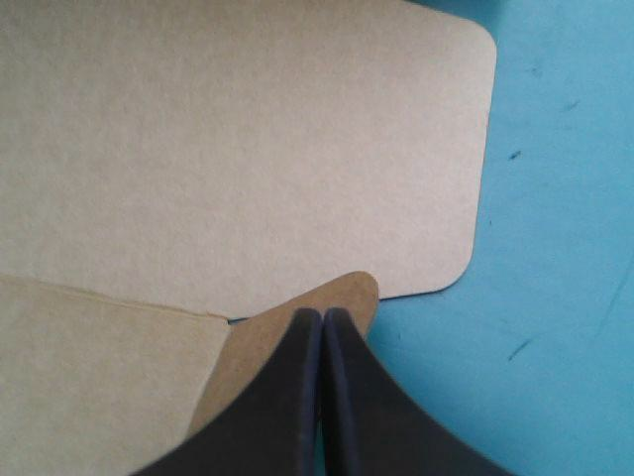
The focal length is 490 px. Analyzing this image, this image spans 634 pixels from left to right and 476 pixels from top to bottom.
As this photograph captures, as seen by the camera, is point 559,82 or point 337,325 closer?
point 337,325

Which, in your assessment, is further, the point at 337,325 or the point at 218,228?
the point at 218,228

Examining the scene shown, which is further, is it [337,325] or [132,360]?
[132,360]

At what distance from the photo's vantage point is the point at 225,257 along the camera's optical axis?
8.67 inches

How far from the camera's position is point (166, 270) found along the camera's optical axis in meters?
0.22

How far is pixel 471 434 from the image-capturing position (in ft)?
0.61

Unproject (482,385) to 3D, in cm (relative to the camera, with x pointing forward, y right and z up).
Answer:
(18.9, 6.4, -6.5)

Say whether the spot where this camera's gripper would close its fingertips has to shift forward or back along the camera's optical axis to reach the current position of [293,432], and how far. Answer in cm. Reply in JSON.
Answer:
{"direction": "back", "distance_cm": 5.3}

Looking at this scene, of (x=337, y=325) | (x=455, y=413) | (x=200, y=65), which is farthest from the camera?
(x=200, y=65)

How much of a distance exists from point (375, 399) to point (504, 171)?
15.6 centimetres

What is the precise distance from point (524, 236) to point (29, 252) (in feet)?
0.74

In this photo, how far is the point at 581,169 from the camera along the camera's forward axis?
0.20m

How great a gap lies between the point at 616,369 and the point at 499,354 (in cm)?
4.1

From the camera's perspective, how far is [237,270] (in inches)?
8.57

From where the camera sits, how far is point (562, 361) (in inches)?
7.37

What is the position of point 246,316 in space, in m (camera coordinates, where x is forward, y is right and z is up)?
(0.212, -0.030, -0.044)

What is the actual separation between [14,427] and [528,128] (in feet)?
0.83

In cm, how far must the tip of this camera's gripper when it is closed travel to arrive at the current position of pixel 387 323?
8.5

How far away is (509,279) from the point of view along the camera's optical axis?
0.20 m

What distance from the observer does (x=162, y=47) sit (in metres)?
0.26

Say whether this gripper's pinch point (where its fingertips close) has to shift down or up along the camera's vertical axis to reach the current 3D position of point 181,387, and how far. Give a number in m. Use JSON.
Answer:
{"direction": "down", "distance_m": 0.039}

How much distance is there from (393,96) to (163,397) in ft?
0.54

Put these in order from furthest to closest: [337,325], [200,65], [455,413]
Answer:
[200,65]
[455,413]
[337,325]

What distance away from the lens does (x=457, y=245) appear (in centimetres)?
20.5

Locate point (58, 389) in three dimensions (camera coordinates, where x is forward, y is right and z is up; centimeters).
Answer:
(21.0, -10.9, -7.4)

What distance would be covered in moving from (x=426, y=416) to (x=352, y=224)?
0.467 ft

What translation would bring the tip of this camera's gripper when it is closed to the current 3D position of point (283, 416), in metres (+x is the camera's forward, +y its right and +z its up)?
(-0.049, -0.006, 0.002)
